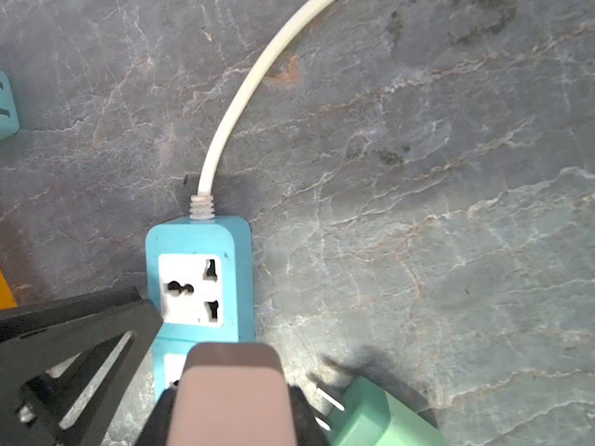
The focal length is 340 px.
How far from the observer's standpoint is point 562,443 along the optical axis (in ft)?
0.60

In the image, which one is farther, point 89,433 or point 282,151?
point 282,151

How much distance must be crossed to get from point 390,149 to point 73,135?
18.9 centimetres

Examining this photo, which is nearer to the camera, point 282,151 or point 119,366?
point 119,366

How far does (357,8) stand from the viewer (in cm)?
17.1

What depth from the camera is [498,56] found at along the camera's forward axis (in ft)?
0.55

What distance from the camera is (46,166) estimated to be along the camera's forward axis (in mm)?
199

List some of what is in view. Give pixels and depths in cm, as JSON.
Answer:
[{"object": "mint plug", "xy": [388, 445], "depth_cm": 16.4}, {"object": "blue power strip", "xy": [194, 236], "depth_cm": 16.0}, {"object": "dusty-pink plug", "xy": [226, 445], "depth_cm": 6.3}]

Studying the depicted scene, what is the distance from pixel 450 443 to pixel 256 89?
7.61 inches

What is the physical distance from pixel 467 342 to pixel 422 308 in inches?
0.94

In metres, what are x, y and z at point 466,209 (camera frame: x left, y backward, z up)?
(-0.075, -0.177, 0.006)

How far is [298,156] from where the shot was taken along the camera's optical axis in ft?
0.60

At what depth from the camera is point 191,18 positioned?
0.18 metres

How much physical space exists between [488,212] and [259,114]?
0.12 m

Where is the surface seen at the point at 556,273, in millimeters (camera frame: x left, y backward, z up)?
(-109, -176, -20)

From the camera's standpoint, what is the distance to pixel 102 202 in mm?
197

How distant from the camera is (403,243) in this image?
0.594ft
